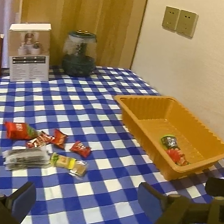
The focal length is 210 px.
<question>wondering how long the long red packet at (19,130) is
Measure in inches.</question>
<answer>2.8</answer>
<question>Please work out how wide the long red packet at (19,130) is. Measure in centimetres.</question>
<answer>3.9</answer>
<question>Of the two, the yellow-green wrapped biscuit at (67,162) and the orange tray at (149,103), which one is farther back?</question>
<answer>orange tray</answer>
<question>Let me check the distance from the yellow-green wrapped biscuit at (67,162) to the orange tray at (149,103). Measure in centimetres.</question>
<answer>30.7</answer>
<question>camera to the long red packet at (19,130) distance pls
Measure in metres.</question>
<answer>0.430</answer>
